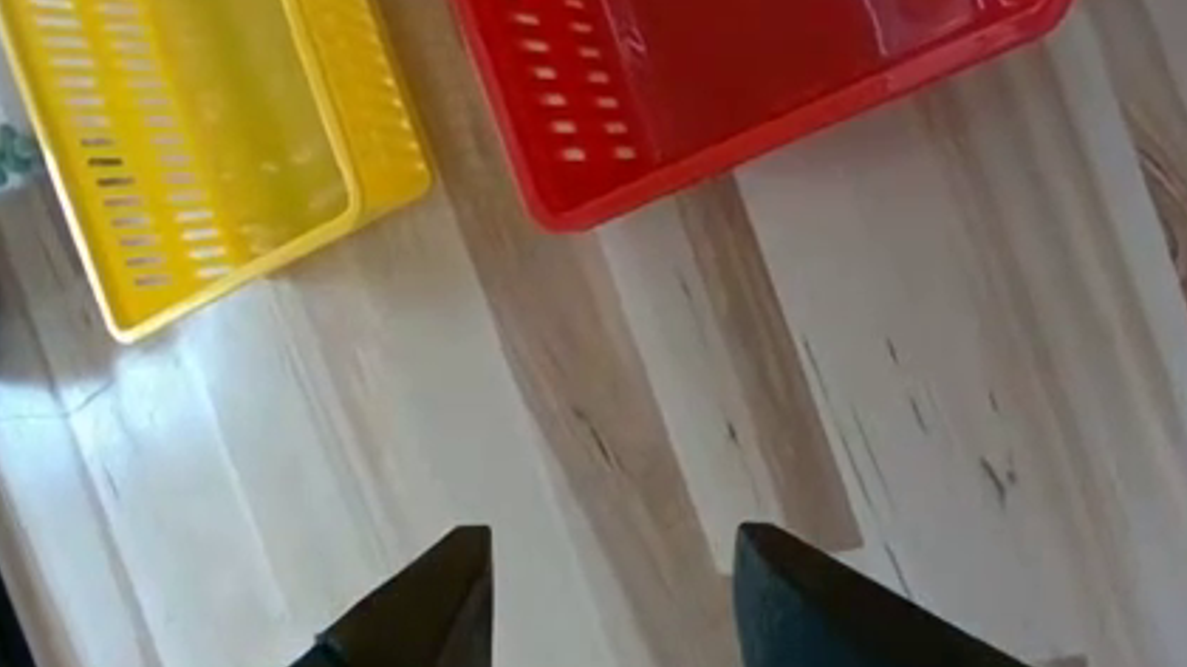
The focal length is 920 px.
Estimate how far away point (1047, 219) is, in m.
0.220
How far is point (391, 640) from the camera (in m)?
0.075
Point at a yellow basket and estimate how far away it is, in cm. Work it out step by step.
Pixel: (185, 18)
Edge pixels: (34, 124), (368, 2)
Size in pixels = √((368 - 34)² + (124 - 2)²) = 356 px
Physical size ≈ 11.6 cm
Depth = focal length · physical size / size in pixels = 920 · 11.6 / 356 = 30.0 cm
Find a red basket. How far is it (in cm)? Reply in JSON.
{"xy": [693, 24], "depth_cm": 24.7}
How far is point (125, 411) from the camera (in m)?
0.390
